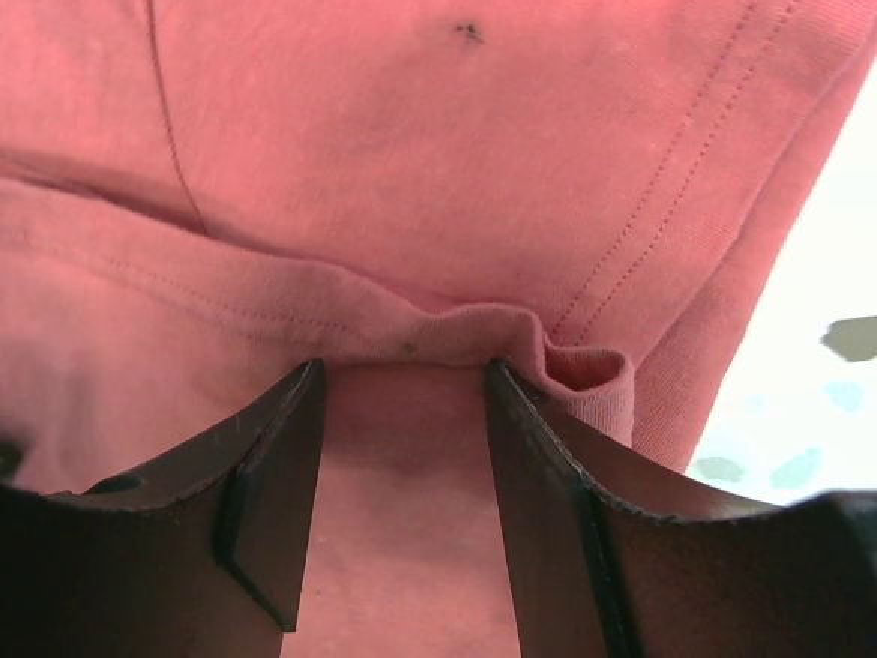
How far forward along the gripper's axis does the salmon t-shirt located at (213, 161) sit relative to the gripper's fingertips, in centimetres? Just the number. 3.8
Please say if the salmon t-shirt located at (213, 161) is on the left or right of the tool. left
